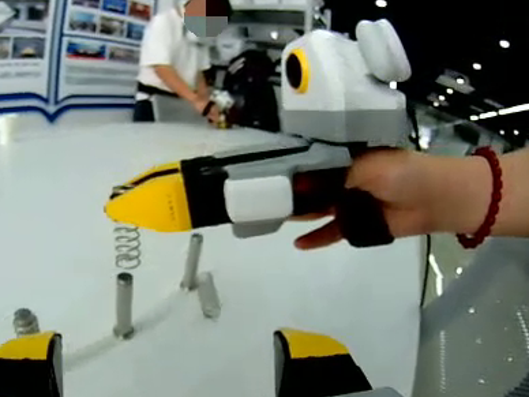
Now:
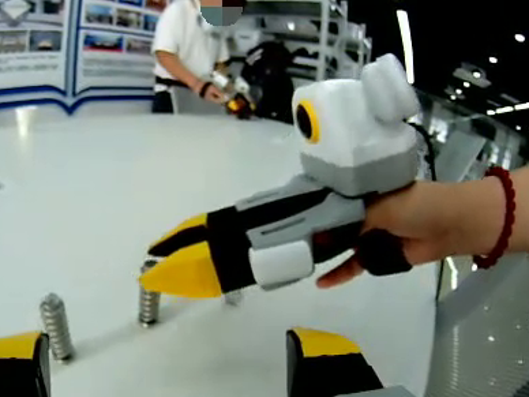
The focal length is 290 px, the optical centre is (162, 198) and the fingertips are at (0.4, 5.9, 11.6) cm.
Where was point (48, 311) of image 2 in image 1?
[21, 327]
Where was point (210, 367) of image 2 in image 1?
[194, 378]
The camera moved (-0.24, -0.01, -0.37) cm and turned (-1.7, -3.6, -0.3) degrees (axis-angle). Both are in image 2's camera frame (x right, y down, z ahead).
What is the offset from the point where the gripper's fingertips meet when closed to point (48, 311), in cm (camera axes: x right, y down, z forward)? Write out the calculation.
In image 1: (21, 327)
Lens distortion: too large to triangulate
Estimated depth ≈ 15.0 cm
Right of the camera ≈ -6.7 cm
Down from the camera ≈ 6.6 cm
From the fingertips = (right, down, depth) - fingertips = (-6.7, 6.6, 15.0) - (0.4, 5.9, 11.6) = (-7.1, 0.7, 3.4) cm
Would the fingertips close on that exact spot? no
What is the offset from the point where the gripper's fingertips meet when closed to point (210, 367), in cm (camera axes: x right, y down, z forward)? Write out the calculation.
In image 1: (194, 378)
Lens distortion: too large to triangulate
Estimated depth ≈ 17.9 cm
Right of the camera ≈ 3.4 cm
Down from the camera ≈ 12.0 cm
From the fingertips = (right, down, depth) - fingertips = (3.4, 12.0, 17.9) - (0.4, 5.9, 11.6) = (3.0, 6.1, 6.3) cm
Would the fingertips close on that exact spot? no
